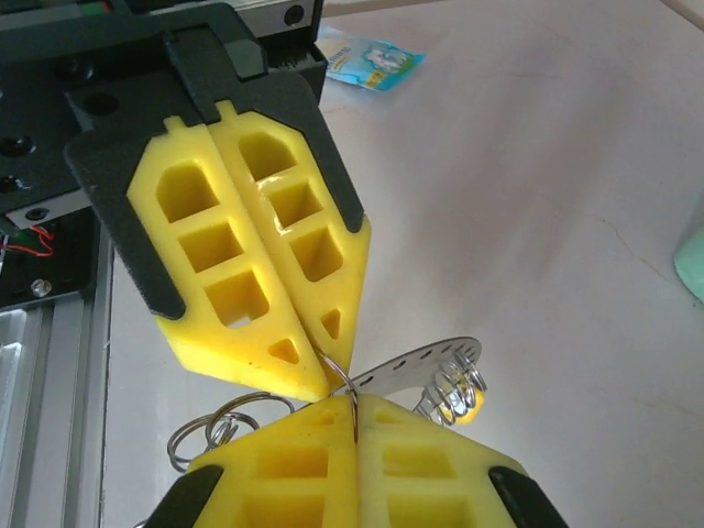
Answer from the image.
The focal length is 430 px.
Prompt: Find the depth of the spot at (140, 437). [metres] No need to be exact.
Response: The camera is 0.27m from the spot at (140, 437).

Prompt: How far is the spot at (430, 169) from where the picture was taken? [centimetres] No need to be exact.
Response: Close to 40cm.

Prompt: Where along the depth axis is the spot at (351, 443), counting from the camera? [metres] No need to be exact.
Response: 0.07m.

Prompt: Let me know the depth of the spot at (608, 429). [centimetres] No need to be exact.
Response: 27cm, roughly.

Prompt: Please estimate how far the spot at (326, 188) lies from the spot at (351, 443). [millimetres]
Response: My estimate is 54mm.

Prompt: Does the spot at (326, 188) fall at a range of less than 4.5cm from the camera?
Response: No

